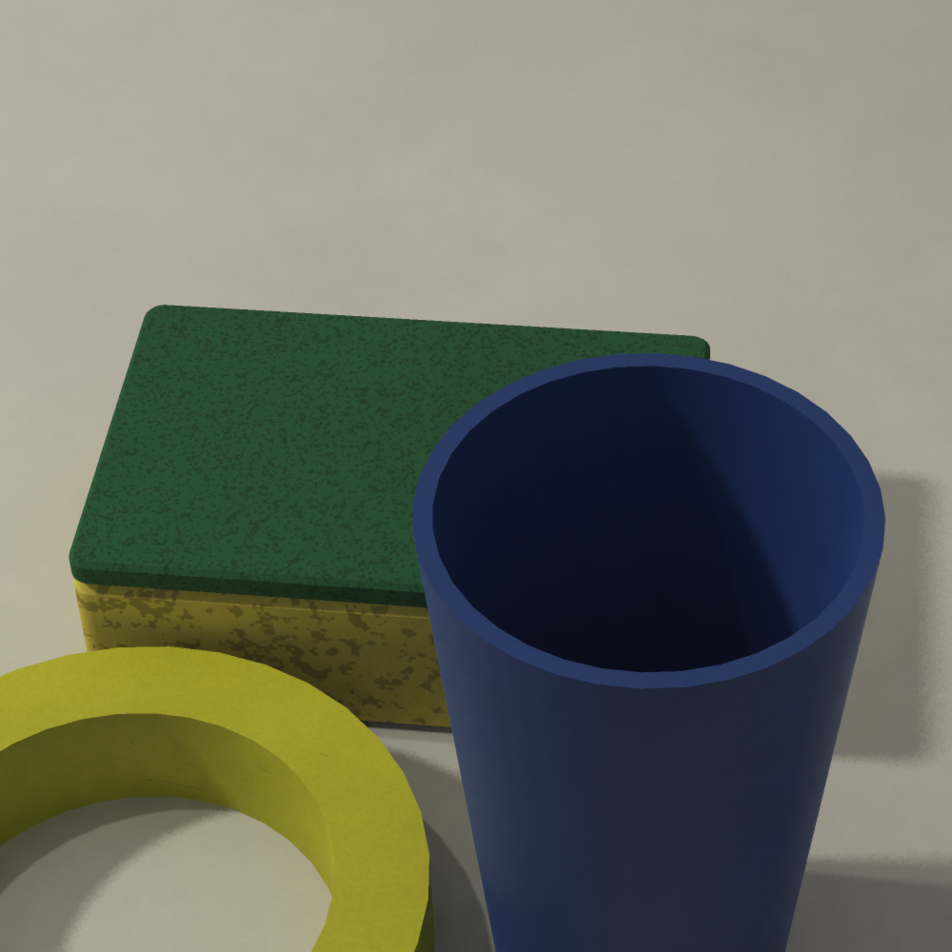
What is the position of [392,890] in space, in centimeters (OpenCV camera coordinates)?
(-1.4, 7.1, 46.7)

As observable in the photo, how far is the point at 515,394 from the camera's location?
0.422 m

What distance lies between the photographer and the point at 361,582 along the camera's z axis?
0.497 m

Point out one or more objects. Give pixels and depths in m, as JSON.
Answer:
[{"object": "cup", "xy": [645, 575], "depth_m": 0.453}]

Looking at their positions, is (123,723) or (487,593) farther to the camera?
(123,723)

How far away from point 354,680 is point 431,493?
0.379 ft

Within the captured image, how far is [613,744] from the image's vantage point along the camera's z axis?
1.278 ft

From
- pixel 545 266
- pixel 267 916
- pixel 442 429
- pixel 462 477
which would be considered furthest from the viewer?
pixel 545 266

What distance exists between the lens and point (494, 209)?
637 millimetres

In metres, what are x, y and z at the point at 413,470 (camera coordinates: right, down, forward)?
(-0.012, -0.001, 0.517)

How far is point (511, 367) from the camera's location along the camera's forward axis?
0.537 meters

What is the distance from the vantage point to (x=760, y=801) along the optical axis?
1.337 ft

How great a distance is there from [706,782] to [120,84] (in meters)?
0.336

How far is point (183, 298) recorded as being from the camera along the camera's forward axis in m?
0.618

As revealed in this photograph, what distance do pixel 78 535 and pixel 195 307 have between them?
0.066m

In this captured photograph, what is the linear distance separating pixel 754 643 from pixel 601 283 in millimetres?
181

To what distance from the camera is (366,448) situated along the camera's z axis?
1.713ft
